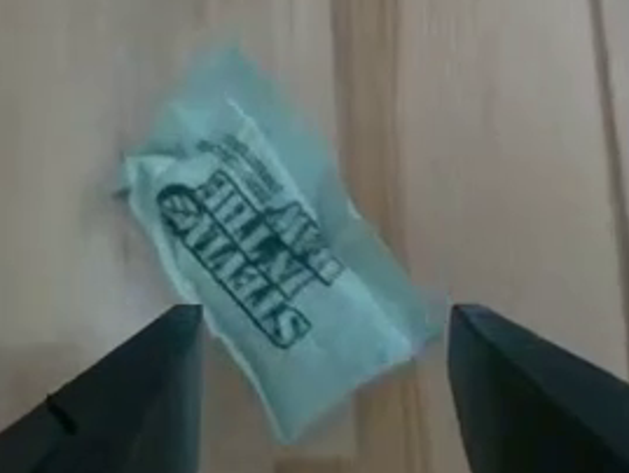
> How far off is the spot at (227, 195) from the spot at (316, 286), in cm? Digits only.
2.0
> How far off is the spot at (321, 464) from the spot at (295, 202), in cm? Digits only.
4.1
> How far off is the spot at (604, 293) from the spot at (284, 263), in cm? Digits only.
5.1
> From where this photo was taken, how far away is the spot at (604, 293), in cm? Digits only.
12.4
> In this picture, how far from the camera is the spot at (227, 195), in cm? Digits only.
11.9
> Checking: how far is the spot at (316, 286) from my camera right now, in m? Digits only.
0.118
